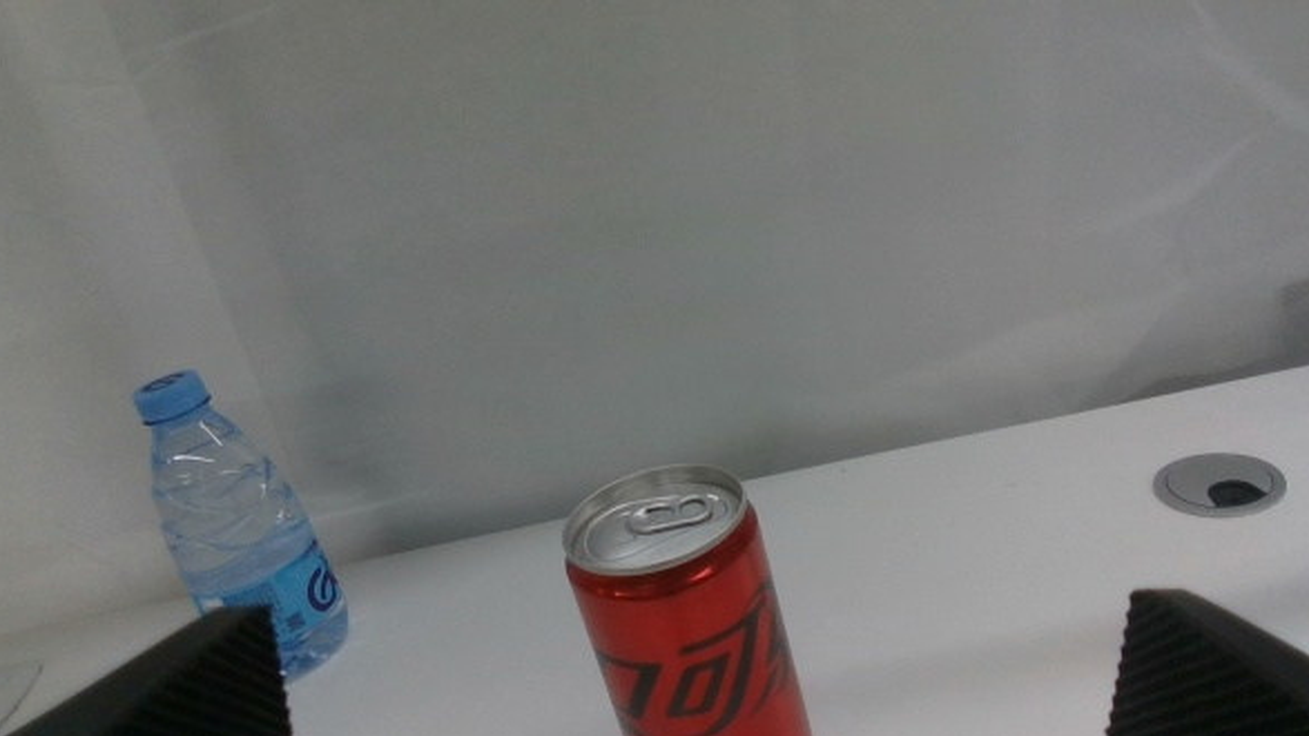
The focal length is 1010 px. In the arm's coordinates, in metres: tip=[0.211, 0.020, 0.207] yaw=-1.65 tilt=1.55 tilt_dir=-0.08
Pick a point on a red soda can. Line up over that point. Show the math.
Red soda can: at (665, 558)
Spot straight below the gripper: below the image
Gap right in the image ≈ -0.019 m
Gap up in the image ≈ 0.128 m
Image right, in the arm's axes = (cos(yaw), sin(yaw)) = (cos(-1.65), sin(-1.65)) = (-0.079, -0.997)
Image up, in the arm's axes = (-sin(yaw), cos(yaw)) = (0.997, -0.079)
Move = gap right × image right + gap up × image up = -0.019 × (-0.079, -0.997) + 0.128 × (0.997, -0.079) = (0.129, 0.009) m
Goal = tip + move = (0.211, 0.020) + (0.129, 0.009) = (0.340, 0.029) m
Distance to move = √(0.129² + 0.009²) = 0.129 m
Lined up to begin with (within 0.02 m)? 0.129 ≥ 0.02, so no
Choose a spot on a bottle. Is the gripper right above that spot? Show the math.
Bottle: at (246, 547)
Spot straight below the gripper: below the image
Gap right in the image ≈ -0.253 m
Gap up in the image ≈ 0.346 m
Image right, in the arm's axes = (cos(yaw), sin(yaw)) = (cos(-1.65), sin(-1.65)) = (-0.079, -0.997)
Image up, in the arm's axes = (-sin(yaw), cos(yaw)) = (0.997, -0.079)
Move = gap right × image right + gap up × image up = -0.253 × (-0.079, -0.997) + 0.346 × (0.997, -0.079) = (0.365, 0.225) m
Goal = tip + move = (0.211, 0.020) + (0.365, 0.225) = (0.576, 0.245) m
Distance to move = √(0.365² + 0.225²) = 0.429 m
Lined up (within 0.02 m)? 0.429 ≥ 0.02, so no
